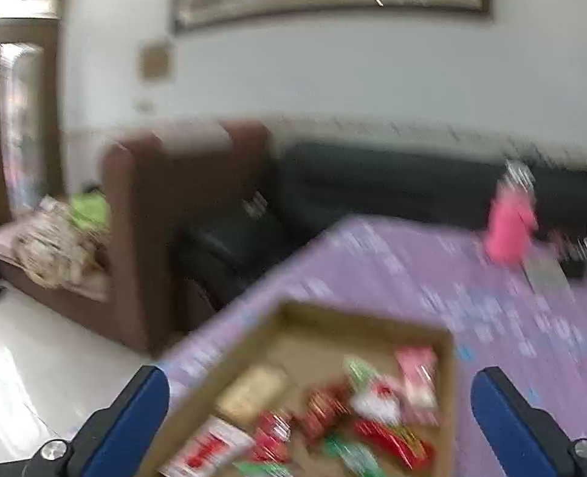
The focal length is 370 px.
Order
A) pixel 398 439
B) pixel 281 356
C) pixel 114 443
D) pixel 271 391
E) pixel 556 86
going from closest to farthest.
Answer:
pixel 114 443 → pixel 398 439 → pixel 271 391 → pixel 281 356 → pixel 556 86

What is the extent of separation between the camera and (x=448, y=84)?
5.232ft

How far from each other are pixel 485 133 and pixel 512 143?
0.14 m

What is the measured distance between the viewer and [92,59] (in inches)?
98.40

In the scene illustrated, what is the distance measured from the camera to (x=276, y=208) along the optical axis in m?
1.79

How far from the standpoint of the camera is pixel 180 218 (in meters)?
1.47

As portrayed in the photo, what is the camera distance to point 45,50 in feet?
7.80

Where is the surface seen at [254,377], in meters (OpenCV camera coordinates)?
(-0.038, 0.131, 0.336)

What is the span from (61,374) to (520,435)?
1.81 m

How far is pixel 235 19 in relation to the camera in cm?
193.0

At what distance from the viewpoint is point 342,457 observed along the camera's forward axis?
0.24 meters

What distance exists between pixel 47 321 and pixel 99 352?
522mm

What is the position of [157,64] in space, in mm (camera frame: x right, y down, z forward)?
(-941, -1198, 2246)

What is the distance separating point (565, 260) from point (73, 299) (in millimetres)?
1942

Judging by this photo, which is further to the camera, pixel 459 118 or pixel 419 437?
pixel 459 118

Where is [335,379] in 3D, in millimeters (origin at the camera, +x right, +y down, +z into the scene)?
(40, 139, 349)

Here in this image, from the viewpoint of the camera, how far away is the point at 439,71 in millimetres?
1596

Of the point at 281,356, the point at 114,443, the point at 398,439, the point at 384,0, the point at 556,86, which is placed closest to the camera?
the point at 114,443

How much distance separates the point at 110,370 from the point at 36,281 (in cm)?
64.2

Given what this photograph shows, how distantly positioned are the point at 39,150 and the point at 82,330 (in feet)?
5.91

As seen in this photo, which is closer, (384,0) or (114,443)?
(114,443)

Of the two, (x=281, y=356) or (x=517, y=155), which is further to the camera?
(x=517, y=155)

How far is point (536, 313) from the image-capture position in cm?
45.9
